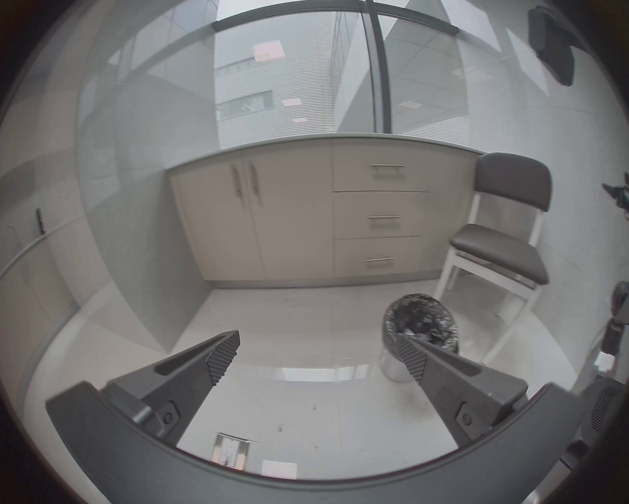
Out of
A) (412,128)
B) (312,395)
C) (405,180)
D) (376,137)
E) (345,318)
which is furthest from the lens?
(412,128)

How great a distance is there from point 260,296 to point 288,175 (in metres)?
0.68

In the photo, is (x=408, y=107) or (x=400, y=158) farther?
(x=408, y=107)

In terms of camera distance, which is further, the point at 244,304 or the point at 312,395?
the point at 244,304

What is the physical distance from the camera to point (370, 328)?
71.7 centimetres

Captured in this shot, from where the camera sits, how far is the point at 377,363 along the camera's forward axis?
1.845ft

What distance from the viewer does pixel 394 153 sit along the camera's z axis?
599 millimetres

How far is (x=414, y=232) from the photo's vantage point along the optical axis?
76.6cm

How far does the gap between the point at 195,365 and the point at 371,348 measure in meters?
0.73

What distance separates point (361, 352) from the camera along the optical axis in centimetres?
61.4

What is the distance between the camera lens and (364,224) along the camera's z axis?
2.482ft

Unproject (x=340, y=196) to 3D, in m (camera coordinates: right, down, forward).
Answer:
(0.113, -0.235, 0.699)

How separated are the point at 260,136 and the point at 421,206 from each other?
112.5 centimetres

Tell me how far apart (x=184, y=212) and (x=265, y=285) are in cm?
62.1

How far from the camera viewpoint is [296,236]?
791mm

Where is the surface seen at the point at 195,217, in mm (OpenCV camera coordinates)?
(-602, -174, 745)

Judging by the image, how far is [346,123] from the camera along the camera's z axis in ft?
3.11

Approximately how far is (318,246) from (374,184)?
14.99 inches

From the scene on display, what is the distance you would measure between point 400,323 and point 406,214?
489 mm

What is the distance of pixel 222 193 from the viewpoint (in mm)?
693

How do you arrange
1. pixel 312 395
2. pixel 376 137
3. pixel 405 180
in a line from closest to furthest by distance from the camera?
pixel 312 395
pixel 376 137
pixel 405 180

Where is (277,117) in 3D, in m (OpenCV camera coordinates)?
(-0.250, -0.923, 0.966)
